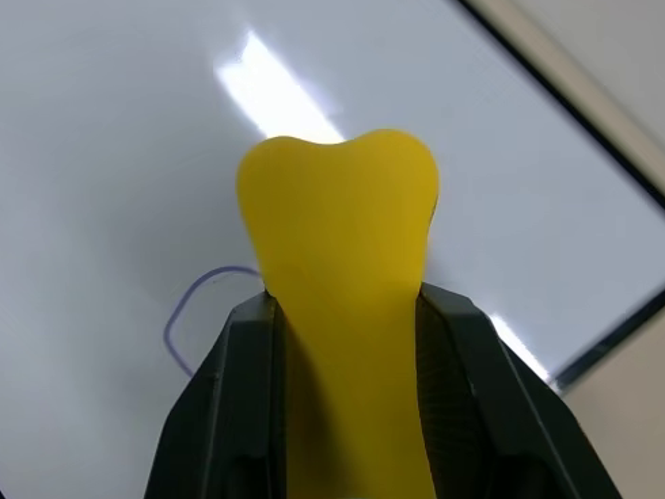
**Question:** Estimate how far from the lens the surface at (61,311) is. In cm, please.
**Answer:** 15.0 centimetres.

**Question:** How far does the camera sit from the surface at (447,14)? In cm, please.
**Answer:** 15.3 centimetres.

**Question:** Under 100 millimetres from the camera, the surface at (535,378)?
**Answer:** Yes.

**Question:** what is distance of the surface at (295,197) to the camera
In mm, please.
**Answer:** 93 millimetres.

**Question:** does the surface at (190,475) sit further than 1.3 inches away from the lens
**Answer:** Yes.

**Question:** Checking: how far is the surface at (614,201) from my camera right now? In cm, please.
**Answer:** 14.3 centimetres.

